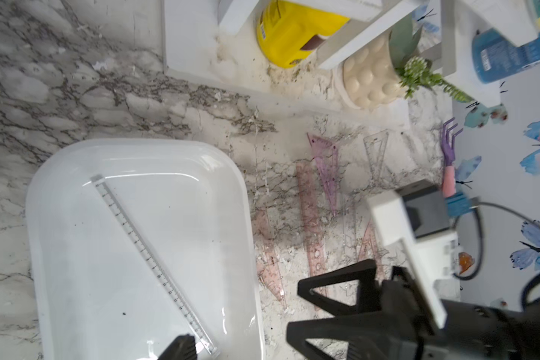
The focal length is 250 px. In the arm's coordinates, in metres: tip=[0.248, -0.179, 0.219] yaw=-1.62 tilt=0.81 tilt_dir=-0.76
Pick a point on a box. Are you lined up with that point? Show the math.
Box: at (94, 295)
Spot straight below the gripper: (160, 276)
Error right in the image ≈ -0.057 m
Error up in the image ≈ -0.011 m
Image right, in the arm's axes = (cos(yaw), sin(yaw)) = (cos(-1.62), sin(-1.62)) = (-0.049, -0.999)
Image up, in the arm's axes = (-sin(yaw), cos(yaw)) = (0.999, -0.049)
Move = error right × image right + error up × image up = -0.057 × (-0.049, -0.999) + (-0.011) × (0.999, -0.049) = (-0.008, 0.057) m
Goal = tip + move = (0.248, -0.179) + (-0.008, 0.057) = (0.240, -0.122) m
Distance to move = √((-0.008)² + 0.057²) = 0.058 m
Lined up (within 0.02 m)? 0.058 ≥ 0.02, so no
